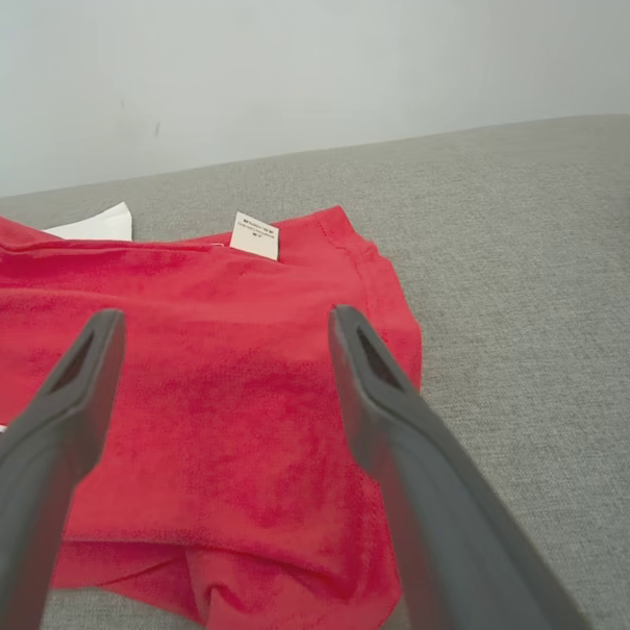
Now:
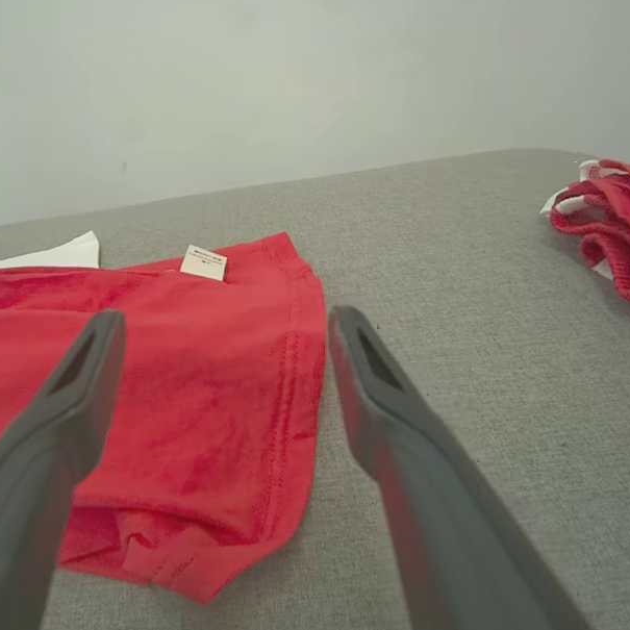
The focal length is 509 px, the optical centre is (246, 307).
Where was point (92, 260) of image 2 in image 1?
[125, 235]
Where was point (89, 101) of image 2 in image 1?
[119, 59]
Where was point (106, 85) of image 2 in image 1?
[138, 42]
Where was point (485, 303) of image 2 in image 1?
[579, 295]
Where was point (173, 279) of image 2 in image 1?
[222, 257]
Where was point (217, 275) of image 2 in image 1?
[270, 253]
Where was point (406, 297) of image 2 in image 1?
[484, 285]
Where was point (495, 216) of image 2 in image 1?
[579, 191]
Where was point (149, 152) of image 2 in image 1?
[183, 115]
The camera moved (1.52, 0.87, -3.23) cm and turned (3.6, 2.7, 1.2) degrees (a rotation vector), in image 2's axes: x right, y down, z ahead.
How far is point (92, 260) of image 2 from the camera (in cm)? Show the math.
In image 1: (125, 235)
Lens distortion: small
Without the rotation = (125, 235) rotated by (-3.6, -2.7, -1.2) degrees = (99, 269)
Disparity in y = 269 − 260 = 9 px, too small to triangulate
Depth ≈ 37.2 cm
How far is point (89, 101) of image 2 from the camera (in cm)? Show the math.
In image 1: (119, 59)
Lens distortion: small
Without the rotation = (119, 59) rotated by (-3.6, -2.7, -1.2) degrees = (92, 97)
Disparity in y = 97 − 101 = -4 px, too small to triangulate
Depth ≈ 62.1 cm
